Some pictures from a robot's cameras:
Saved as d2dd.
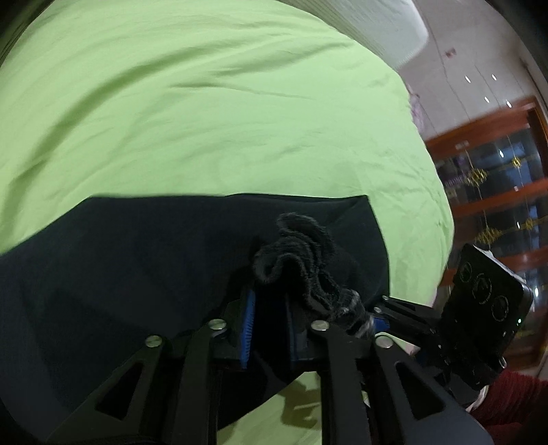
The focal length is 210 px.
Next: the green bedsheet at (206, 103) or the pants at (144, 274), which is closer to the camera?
pants

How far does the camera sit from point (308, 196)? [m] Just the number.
0.199

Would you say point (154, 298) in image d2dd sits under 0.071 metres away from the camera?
no

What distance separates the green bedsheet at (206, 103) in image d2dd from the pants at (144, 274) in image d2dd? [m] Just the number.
0.157

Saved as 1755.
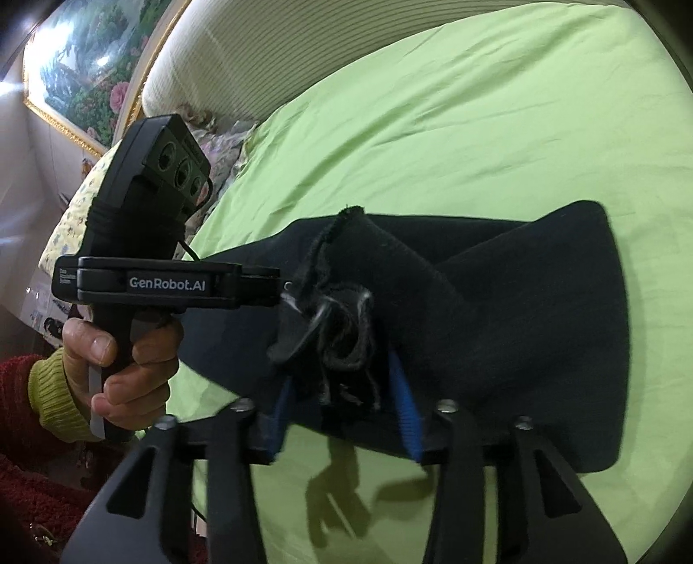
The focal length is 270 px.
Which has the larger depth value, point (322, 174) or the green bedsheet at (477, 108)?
point (322, 174)

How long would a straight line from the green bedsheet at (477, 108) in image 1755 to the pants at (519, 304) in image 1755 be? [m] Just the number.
0.177

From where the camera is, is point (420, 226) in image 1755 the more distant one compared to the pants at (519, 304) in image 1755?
yes

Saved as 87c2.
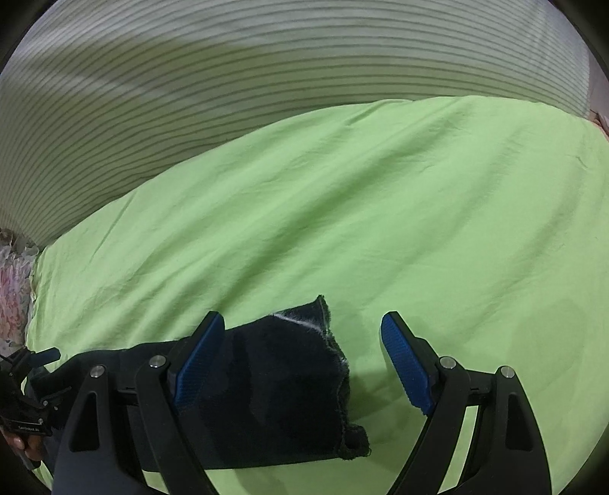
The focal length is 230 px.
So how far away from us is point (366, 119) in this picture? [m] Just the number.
0.188

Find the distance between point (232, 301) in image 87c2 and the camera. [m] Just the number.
0.155

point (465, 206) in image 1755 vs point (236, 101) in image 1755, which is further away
point (236, 101) in image 1755

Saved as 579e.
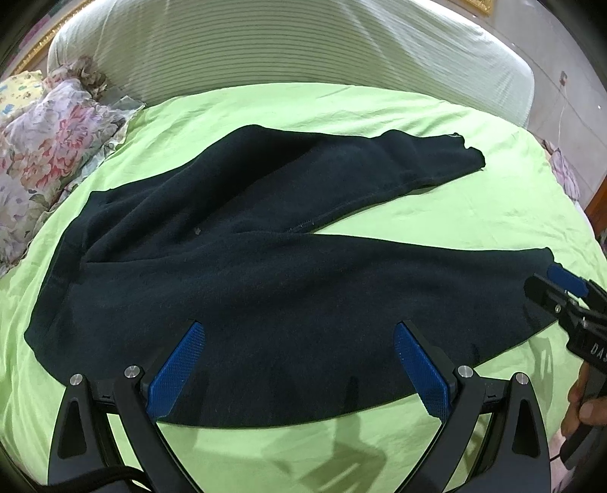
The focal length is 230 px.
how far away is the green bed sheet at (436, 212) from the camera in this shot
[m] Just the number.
0.250

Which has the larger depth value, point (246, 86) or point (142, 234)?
point (246, 86)

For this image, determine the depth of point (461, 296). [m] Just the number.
0.194

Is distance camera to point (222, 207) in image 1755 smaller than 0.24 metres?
no

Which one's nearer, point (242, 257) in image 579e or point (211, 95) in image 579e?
point (242, 257) in image 579e

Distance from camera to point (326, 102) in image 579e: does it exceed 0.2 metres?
yes

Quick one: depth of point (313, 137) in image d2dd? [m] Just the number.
0.237

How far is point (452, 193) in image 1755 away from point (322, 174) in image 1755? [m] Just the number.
0.146

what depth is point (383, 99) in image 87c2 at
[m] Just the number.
0.196

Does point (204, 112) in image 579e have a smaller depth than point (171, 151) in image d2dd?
no

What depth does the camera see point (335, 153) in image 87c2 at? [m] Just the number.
0.180

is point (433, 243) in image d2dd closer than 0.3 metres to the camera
no

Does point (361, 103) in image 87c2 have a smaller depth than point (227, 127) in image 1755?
yes

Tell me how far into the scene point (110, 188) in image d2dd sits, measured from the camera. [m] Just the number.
0.115

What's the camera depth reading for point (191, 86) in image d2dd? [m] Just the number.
0.158

